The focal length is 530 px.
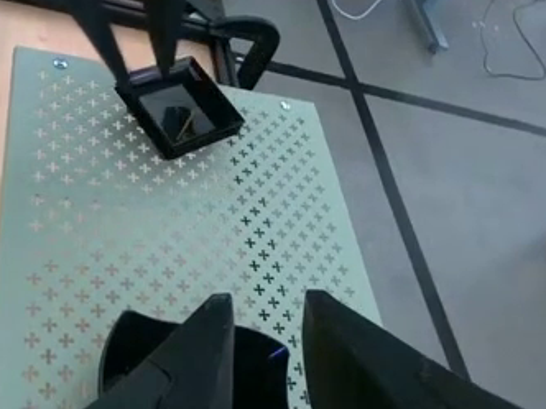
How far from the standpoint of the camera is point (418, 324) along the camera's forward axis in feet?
5.78

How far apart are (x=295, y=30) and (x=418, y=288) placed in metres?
1.25

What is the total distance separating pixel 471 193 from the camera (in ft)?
7.56

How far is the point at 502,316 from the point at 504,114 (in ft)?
4.06

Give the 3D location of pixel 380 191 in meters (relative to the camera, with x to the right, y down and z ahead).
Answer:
(0.392, -0.047, 2.042)

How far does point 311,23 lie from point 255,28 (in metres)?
1.94

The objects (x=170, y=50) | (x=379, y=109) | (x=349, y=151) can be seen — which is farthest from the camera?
(x=379, y=109)

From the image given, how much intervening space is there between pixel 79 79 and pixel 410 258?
1.71 meters

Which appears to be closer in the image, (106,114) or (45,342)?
(45,342)

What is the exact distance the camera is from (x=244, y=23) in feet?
2.16

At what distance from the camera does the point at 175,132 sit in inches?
13.13

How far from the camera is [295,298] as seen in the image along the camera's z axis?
326mm

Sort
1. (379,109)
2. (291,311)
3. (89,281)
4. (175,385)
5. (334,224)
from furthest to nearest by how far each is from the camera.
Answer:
(379,109)
(334,224)
(291,311)
(89,281)
(175,385)

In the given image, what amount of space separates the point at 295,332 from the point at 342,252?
7.5 cm

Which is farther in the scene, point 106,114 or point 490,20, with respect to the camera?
point 490,20

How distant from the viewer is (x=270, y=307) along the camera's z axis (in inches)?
12.38

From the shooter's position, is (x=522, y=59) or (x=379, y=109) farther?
(x=522, y=59)

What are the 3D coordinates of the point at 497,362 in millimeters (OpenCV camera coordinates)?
(734, 523, 1832)

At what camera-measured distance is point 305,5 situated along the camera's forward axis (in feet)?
8.44

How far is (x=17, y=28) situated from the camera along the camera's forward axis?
0.54 meters

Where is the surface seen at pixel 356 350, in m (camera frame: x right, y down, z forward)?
(0.012, 0.021, 0.078)

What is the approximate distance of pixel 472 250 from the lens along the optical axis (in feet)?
6.90

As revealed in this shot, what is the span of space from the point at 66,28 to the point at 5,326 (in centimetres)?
43.7
